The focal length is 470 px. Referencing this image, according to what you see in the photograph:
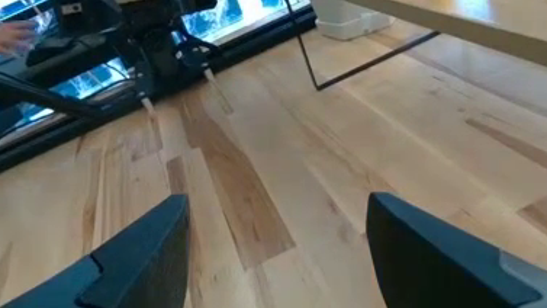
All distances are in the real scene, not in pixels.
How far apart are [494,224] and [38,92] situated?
643mm

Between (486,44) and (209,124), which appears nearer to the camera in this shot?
(486,44)

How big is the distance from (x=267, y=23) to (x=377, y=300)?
1.994 feet

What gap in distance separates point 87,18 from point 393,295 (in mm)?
509

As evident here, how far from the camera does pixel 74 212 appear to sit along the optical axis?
0.528 metres

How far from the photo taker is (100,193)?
54.6 centimetres

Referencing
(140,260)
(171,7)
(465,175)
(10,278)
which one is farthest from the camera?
(171,7)

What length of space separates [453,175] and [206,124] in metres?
0.332

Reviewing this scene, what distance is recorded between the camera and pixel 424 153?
1.337 ft

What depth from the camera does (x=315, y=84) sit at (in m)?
0.587

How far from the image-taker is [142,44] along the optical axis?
697 millimetres

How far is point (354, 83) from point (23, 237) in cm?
42.2

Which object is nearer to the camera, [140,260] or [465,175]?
[140,260]

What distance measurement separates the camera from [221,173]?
491mm

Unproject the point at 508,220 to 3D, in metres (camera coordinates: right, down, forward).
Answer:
(0.153, 0.043, 0.319)

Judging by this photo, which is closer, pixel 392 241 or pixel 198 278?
pixel 392 241

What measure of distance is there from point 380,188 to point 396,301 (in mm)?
302

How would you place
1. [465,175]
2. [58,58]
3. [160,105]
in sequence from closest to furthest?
[465,175]
[160,105]
[58,58]

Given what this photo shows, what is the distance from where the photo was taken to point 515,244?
0.301 metres

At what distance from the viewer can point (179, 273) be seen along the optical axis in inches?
3.56

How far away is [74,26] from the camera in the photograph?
1.663ft

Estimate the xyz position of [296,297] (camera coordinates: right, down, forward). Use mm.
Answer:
(15, 96, 323)

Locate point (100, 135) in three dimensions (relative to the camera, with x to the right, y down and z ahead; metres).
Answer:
(-0.269, -0.028, 0.715)
